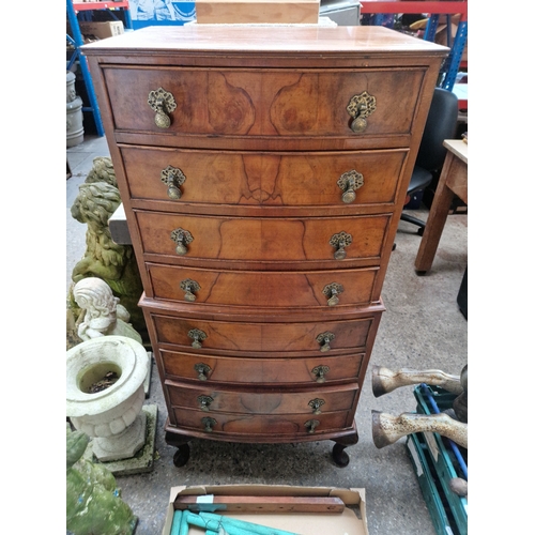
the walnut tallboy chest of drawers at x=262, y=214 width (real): 2.1 ft
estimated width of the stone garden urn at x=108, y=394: 0.9 ft
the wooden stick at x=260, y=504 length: 1.7 ft
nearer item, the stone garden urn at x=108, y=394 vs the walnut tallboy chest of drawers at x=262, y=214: the walnut tallboy chest of drawers
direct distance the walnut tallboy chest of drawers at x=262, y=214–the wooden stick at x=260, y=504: 3.0 ft
